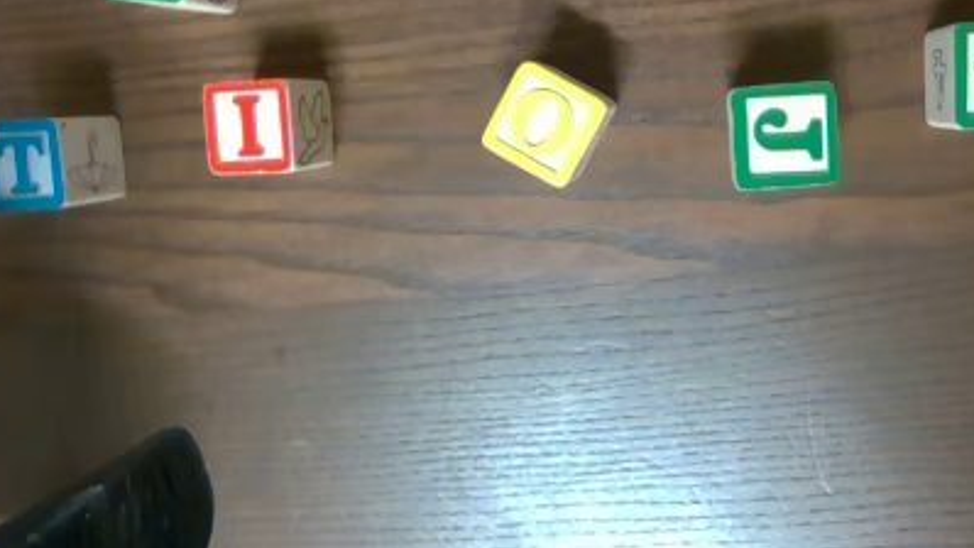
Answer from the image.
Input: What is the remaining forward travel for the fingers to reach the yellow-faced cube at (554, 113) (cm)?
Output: 15.5
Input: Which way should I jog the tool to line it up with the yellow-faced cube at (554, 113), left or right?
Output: left
